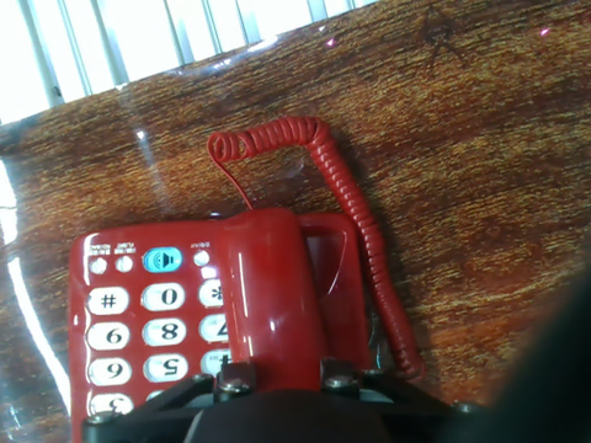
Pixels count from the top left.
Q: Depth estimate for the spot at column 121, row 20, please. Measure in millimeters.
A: 317 millimeters
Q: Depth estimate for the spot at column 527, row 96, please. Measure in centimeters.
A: 31.4 centimeters
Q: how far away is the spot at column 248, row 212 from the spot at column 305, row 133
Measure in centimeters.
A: 5.7 centimeters
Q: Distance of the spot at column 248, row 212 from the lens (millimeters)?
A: 292 millimeters
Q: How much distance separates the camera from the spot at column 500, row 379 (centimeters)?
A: 33.4 centimeters
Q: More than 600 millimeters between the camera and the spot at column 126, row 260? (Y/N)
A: N
